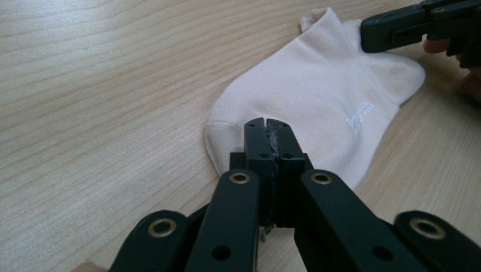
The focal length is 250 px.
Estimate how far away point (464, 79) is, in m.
0.212
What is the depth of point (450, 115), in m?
0.199
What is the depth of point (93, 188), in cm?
9.2
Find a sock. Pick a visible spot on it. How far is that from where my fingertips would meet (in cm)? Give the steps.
Where the fingertips would meet: pixel (262, 140), depth ≈ 11.2 cm
Sock: pixel (331, 88), depth ≈ 14.5 cm
Forward = object depth - fingertip depth = 14.5 - 11.2 = 3.3 cm
Right of the fingertips ≈ 4.4 cm
Down from the fingertips ≈ -3.0 cm
Straight-line distance = √(forward² + right² + down²) = √(3.3² + 4.4² + (-3.0)²) = 6.3 cm
